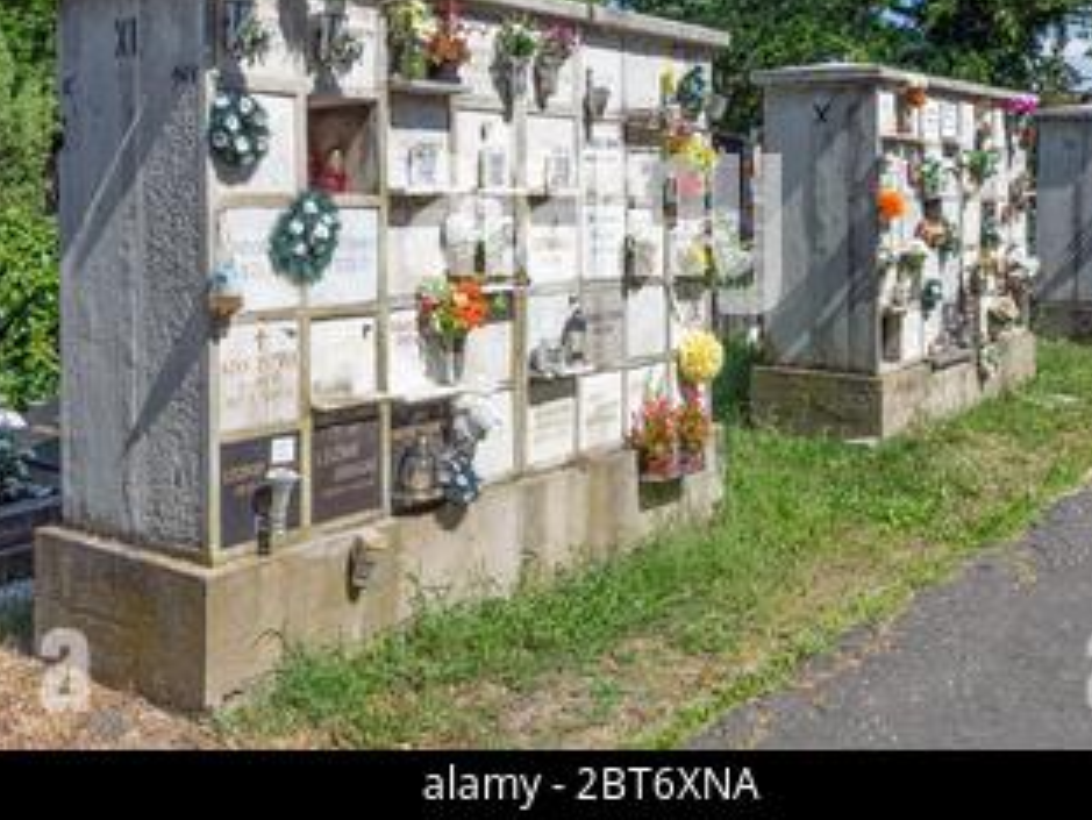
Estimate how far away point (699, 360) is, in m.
6.203
